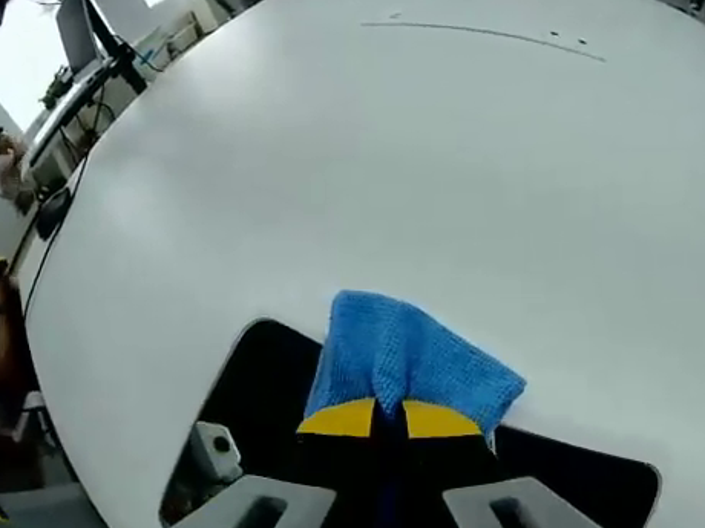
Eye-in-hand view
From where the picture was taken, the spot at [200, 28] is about 123.1 in away.
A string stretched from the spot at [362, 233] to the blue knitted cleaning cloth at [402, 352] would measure 3.0 in.
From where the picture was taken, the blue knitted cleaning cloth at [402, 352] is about 4.8 in away.
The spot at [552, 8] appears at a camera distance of 11.4 in.
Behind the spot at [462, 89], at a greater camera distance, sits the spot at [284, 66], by 3.7 in.
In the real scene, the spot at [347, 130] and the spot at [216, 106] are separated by 7.5 in, point to point.
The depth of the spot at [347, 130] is 8.8 in.
